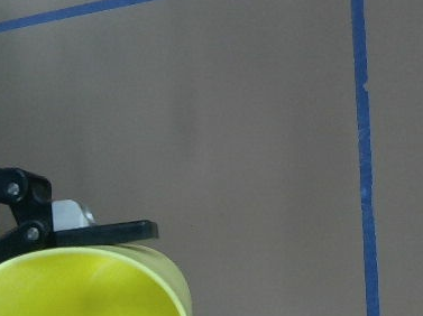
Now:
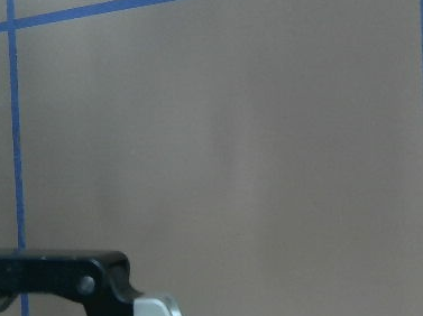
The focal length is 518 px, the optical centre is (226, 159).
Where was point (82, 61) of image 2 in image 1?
[46, 64]
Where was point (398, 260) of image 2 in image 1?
[336, 246]
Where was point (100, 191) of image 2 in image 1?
[65, 187]
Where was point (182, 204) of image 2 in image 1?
[140, 198]
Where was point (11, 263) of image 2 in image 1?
moved
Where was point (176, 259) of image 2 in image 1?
hidden
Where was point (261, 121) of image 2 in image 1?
[210, 118]
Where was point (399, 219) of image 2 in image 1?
[336, 207]
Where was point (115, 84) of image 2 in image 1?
[76, 85]
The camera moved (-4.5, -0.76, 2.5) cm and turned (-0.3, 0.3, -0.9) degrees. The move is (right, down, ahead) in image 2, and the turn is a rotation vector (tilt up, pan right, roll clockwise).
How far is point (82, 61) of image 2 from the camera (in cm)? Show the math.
Match in image 1: (46, 64)
Lens distortion: small
Corrected for the turn = (46, 64) rotated by (0.3, -0.3, 0.9) degrees = (44, 58)
Shift in x = 44 - 82 = -38 px
Pixels from centre = 44 - 226 = -182 px
Depth = (focal length * move right - pixels from centre * move ahead) / shift = (518 * (-4.5) - (-182) * 2.5) / (-38) = (-2331 - (-455)) / (-38) = -1876 / (-38) = 49.4 cm
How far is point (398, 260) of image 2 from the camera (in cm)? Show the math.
Match in image 1: (336, 246)
Lens distortion: small
Corrected for the turn = (336, 246) rotated by (0.3, -0.3, 0.9) degrees = (332, 245)
Shift in x = 332 - 398 = -66 px
Pixels from centre = 332 - 226 = 106 px
Depth = (focal length * move right - pixels from centre * move ahead) / shift = (518 * (-4.5) - 106 * 2.5) / (-66) = (-2331 - 265) / (-66) = -2596 / (-66) = 39.3 cm
